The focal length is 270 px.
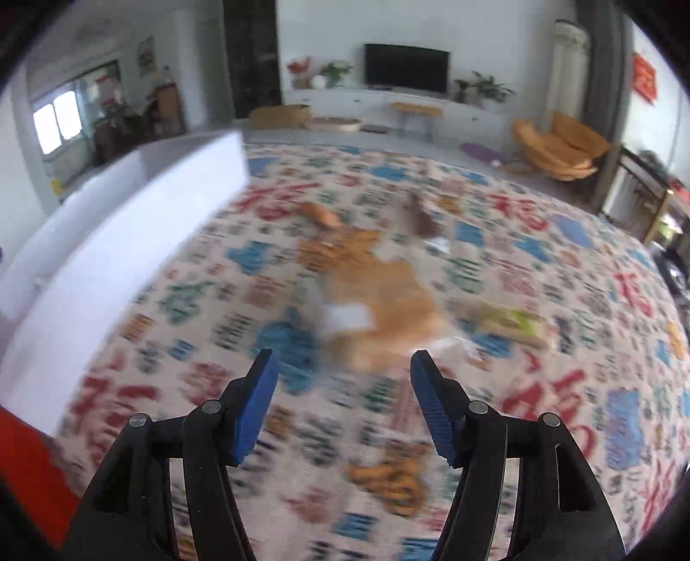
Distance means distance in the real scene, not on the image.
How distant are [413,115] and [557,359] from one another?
104.01 inches

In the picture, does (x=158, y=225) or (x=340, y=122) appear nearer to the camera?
(x=158, y=225)

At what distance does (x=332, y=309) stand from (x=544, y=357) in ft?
0.63

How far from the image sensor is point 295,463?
0.14 m

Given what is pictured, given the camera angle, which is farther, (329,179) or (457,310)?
(329,179)

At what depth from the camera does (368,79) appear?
6.961 feet

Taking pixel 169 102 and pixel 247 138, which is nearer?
pixel 247 138

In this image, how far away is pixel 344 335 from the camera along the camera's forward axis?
15.6 centimetres

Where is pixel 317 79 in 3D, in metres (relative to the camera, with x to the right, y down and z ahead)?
(-0.266, -2.204, 2.214)

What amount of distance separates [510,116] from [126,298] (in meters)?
2.95

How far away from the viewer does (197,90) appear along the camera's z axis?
9.245ft

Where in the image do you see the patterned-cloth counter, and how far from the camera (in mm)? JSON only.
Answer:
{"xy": [539, 389], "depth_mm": 161}

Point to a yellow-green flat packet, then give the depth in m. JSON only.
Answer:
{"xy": [513, 324], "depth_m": 0.193}

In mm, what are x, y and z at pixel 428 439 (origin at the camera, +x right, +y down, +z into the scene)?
(56, 100, 147)

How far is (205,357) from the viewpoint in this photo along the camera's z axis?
0.19 meters

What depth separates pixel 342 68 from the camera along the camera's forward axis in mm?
2098

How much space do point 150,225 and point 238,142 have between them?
0.644 ft

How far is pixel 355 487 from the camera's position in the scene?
0.13 m

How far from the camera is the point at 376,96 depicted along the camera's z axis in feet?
6.99
